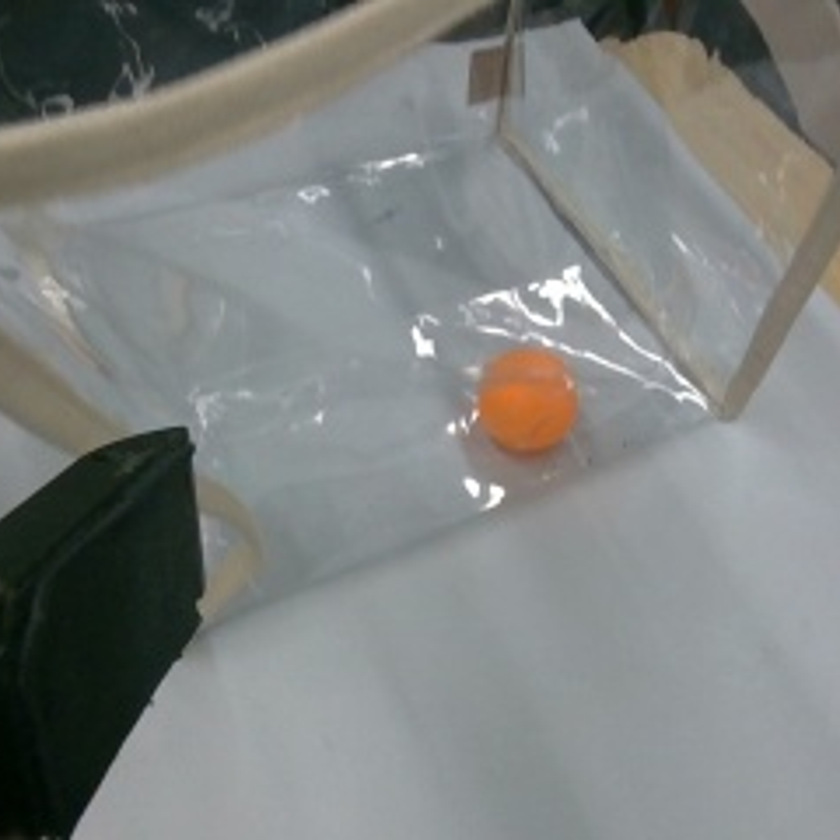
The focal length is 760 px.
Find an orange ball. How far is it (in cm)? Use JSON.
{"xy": [523, 393], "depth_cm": 29.1}
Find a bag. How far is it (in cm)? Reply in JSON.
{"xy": [257, 253], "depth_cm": 35.5}
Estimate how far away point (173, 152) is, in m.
0.104
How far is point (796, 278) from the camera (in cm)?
24.0
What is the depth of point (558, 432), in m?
0.296
